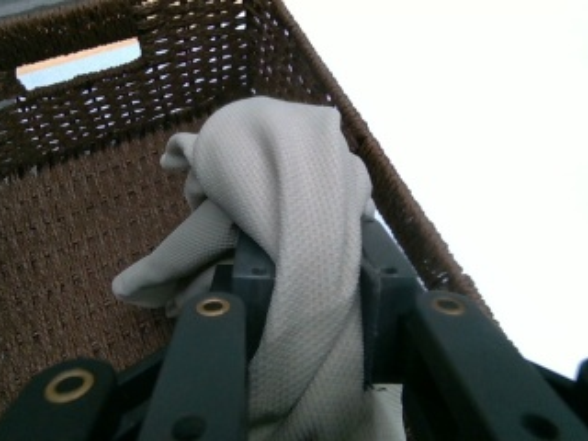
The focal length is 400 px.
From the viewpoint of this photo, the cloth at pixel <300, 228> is 0.081 metres away.
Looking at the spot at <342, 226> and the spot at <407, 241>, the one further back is the spot at <407, 241>.
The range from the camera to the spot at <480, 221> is 0.341 metres.
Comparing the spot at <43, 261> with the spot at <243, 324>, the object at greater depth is the spot at <43, 261>.
